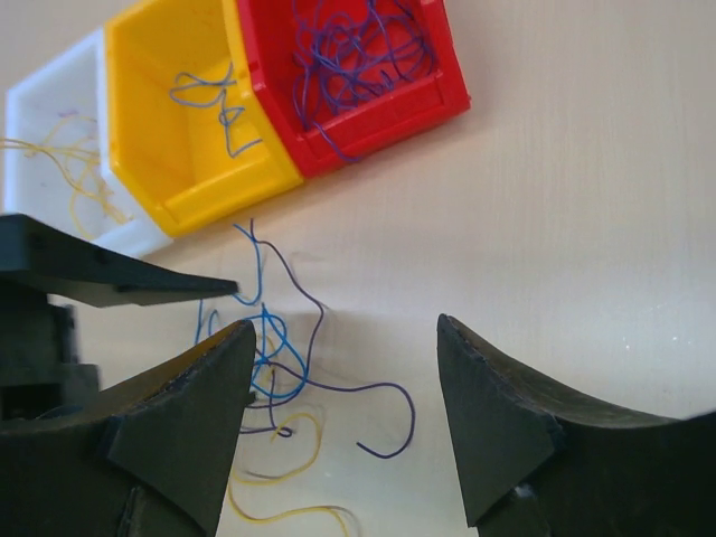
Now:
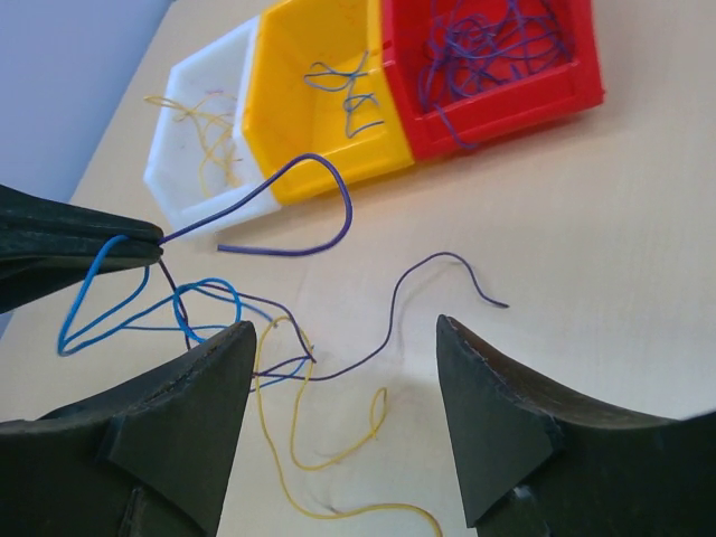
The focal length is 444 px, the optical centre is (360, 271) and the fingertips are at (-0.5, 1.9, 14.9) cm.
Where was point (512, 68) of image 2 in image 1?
[383, 74]
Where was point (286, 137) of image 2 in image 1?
[162, 161]
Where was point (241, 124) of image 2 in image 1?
[108, 161]
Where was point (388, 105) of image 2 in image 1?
[268, 130]
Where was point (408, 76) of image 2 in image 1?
[282, 94]
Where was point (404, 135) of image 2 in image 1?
[289, 158]
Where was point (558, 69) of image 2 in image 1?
[426, 80]
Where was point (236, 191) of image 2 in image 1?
[120, 230]
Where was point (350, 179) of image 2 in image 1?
[242, 204]
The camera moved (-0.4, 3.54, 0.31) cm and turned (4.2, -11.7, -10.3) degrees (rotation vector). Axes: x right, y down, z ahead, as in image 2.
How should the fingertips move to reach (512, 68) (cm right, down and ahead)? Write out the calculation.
Same point in image 1: (383, 74)
Lens distortion: small
With the camera's turn undone = (383, 74) rotated by (-4.2, 11.7, 10.3) degrees = (507, 120)
Shift in y = 120 − 68 = 52 px
Pixels from centre = 120 − 271 = -151 px
Depth = (focal length × move down − pixels from centre × move ahead) / shift = (444 × 3.54 − (-151) × 0.31) / 52 = (1571.76 − (-46.81)) / 52 = 1618.57 / 52 = 31.1 cm
Right of the camera ≈ 10.9 cm
Down from the camera ≈ -14.4 cm
Offset = (right, down, depth) − fingertips = (10.9, -14.4, 31.1) − (-0.5, 1.9, 14.9) = (11.4, -16.3, 16.2) cm
Between the fingers? no
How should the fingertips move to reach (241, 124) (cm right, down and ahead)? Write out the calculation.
Same point in image 1: (108, 161)
Lens distortion: small
With the camera's turn undone = (108, 161) rotated by (-4.2, 11.7, 10.3) degrees = (237, 171)
Shift in y = 171 − 124 = 47 px
Pixels from centre = 171 − 271 = -100 px
Depth = (focal length × move down − pixels from centre × move ahead) / shift = (444 × 3.54 − (-100) × 0.31) / 47 = (1571.76 − (-31)) / 47 = 1602.76 / 47 = 34.1 cm
Right of the camera = (x − centre x) × depth / focal length = (241 − 360) × 34.1 / 444 = -9.1 cm
Down from the camera = (y − centre y) × depth / focal length = (124 − 271) × 34.1 / 444 = -11.3 cm
Offset = (right, down, depth) − fingertips = (-9.1, -11.3, 34.1) − (-0.5, 1.9, 14.9) = (-8.6, -13.2, 19.2) cm
Between the fingers? no
